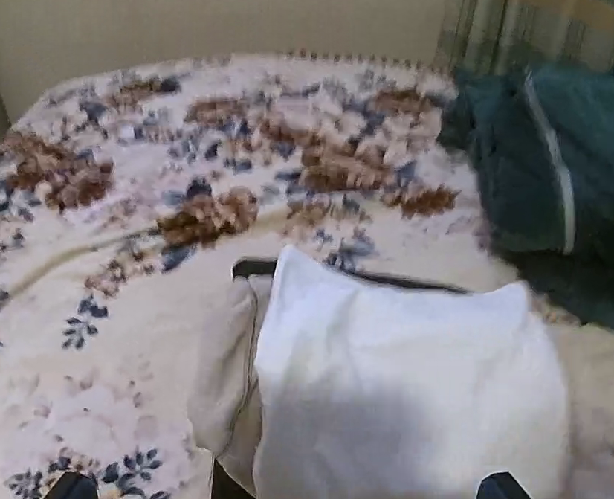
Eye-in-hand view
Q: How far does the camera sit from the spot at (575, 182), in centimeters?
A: 48 cm from the camera.
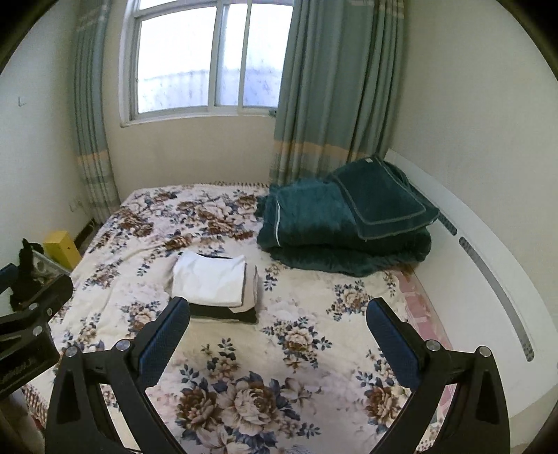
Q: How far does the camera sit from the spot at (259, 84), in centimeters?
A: 146 cm from the camera.
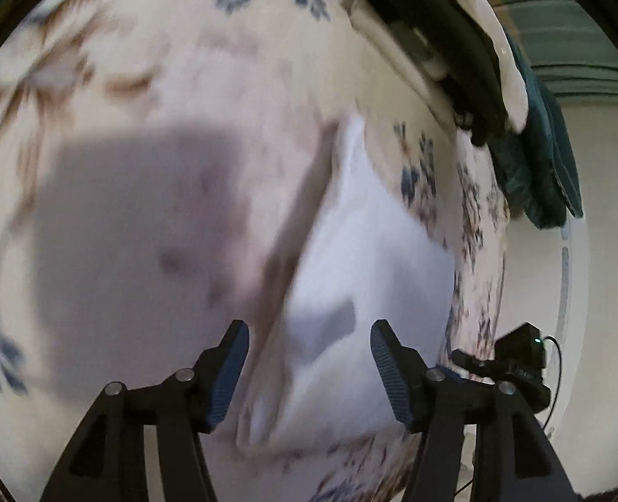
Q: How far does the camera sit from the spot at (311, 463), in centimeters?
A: 18 cm from the camera.
